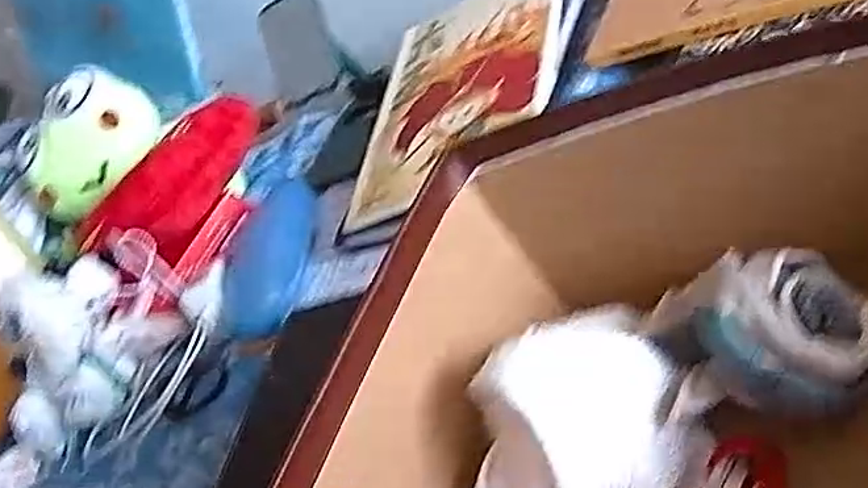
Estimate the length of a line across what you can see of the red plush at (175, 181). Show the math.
Real size ≈ 7.0 cm
Edges: (146, 155), (211, 214)
Apparent size = √((211 - 146)² + (214 - 155)²) = 88 px
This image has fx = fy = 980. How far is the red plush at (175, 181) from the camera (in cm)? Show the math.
Depth = focal length × real size / apparent size = 980 × 7.0 / 88 = 78.0 cm
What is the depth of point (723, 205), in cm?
35.3
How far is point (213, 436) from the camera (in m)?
0.575
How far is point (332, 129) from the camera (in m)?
0.812
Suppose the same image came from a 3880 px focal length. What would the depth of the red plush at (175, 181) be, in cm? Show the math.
Depth = focal length × real size / apparent size = 3880 × 7.0 / 88 = 308.6 cm
